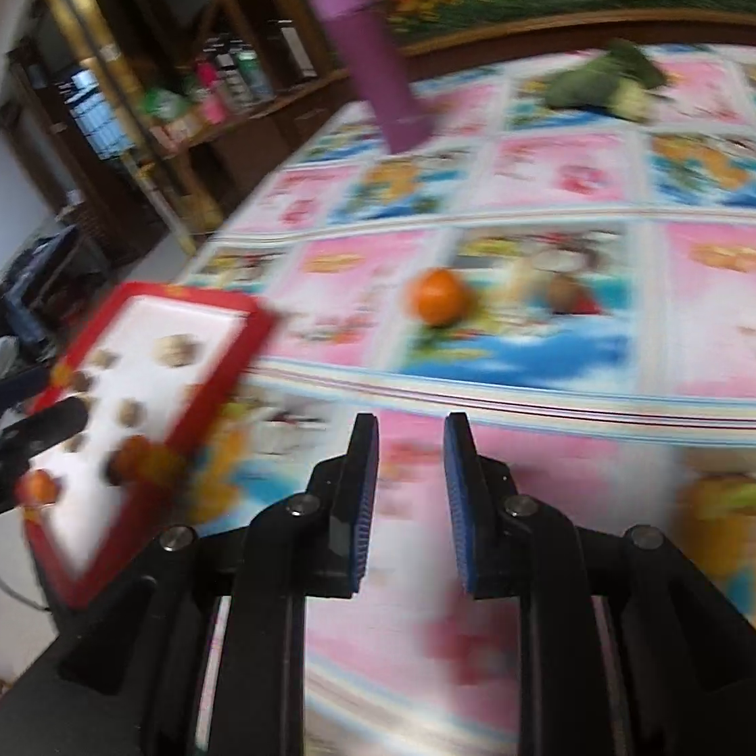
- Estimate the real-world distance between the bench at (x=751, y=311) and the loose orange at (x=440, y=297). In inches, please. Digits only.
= 6.8
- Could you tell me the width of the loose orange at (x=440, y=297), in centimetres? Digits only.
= 3.3
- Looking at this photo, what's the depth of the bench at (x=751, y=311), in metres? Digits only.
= 0.164
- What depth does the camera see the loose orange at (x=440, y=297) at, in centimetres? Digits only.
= 22.1
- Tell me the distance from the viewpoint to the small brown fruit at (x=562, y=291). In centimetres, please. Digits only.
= 20.3
